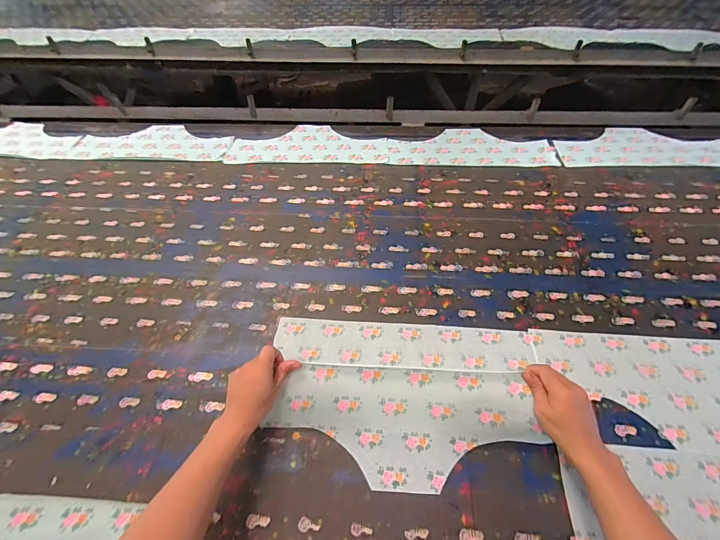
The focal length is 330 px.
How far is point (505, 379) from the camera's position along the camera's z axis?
52.3 centimetres

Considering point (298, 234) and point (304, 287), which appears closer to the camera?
point (304, 287)

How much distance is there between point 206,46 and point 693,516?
82.56 inches

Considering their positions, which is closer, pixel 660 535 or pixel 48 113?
pixel 660 535

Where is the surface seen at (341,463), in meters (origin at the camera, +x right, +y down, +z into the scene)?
(-0.029, 0.304, 0.520)

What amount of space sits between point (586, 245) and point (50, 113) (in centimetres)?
174.2

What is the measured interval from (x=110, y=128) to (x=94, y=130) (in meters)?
0.051

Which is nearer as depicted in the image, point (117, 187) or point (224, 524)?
point (224, 524)

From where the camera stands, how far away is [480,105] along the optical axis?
5.299 feet

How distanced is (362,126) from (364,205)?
384mm

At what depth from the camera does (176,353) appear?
63.1cm

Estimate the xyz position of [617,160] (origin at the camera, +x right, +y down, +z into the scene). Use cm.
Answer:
(72.4, -30.8, 93.0)

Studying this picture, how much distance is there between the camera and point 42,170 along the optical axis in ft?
3.319

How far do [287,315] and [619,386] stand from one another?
24.27 inches

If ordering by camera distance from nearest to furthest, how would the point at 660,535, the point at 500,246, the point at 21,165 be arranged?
the point at 660,535
the point at 500,246
the point at 21,165

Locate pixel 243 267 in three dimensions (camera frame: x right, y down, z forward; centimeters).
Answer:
(-26.5, -0.5, 75.0)

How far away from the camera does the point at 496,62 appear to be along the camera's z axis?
4.750ft

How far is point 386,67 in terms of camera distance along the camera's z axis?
1.551 m

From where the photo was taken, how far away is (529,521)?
18.59 inches

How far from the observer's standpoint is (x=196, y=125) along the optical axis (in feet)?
3.705

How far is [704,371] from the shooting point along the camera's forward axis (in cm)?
58.6

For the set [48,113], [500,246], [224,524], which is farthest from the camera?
[48,113]

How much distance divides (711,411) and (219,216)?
105.9 centimetres
